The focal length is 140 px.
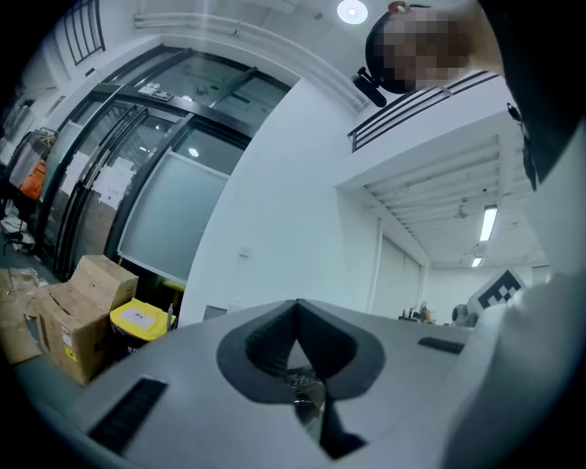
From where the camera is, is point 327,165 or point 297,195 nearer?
point 297,195

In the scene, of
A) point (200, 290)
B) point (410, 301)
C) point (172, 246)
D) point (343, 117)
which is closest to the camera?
point (200, 290)

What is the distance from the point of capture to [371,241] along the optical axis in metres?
2.020

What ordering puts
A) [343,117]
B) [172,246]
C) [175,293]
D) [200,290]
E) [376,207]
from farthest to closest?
[343,117] → [376,207] → [175,293] → [172,246] → [200,290]

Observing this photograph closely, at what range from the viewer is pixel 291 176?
142.8cm

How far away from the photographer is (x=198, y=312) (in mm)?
880

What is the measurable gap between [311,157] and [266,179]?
71.6cm

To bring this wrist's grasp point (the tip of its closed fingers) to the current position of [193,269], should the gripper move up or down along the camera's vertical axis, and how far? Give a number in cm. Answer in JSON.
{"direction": "down", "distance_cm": 22.8}

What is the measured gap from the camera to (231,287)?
1.040m

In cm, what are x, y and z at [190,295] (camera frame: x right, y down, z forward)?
(-79.4, 48.0, 87.0)

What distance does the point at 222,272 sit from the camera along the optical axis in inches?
40.38

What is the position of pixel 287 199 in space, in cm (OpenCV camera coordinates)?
(-6.3, -34.3, 137.7)

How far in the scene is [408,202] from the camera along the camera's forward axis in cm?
182.8

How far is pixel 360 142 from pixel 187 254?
8.824 feet

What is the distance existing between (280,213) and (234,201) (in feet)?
1.433

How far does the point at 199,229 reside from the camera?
123.3cm

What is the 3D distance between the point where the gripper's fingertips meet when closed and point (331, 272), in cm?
155.3

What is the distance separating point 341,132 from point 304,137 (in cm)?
93.0

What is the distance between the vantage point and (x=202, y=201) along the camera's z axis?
1273 mm

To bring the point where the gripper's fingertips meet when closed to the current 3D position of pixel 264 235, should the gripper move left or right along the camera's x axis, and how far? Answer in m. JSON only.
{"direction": "left", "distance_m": 0.277}

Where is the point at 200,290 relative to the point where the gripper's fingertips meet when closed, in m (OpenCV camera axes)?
(-0.742, 0.398, 0.806)

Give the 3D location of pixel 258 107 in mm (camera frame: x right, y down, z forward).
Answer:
(-535, -1895, 1635)

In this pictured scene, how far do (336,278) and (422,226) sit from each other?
236.3cm

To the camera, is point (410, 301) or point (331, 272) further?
point (410, 301)

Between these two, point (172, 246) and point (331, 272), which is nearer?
point (172, 246)

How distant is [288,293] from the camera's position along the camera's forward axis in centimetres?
126.7

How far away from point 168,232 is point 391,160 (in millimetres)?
2257
